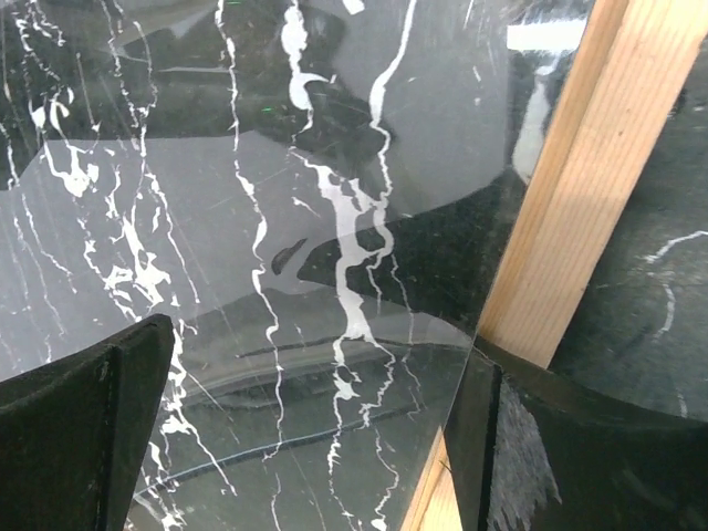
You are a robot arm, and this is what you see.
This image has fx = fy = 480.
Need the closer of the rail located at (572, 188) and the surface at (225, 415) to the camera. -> the rail located at (572, 188)
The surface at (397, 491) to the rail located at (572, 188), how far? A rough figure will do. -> about 14 centimeters
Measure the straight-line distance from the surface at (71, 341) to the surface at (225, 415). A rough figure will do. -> about 10 centimeters
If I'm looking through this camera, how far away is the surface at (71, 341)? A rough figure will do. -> about 25 centimeters
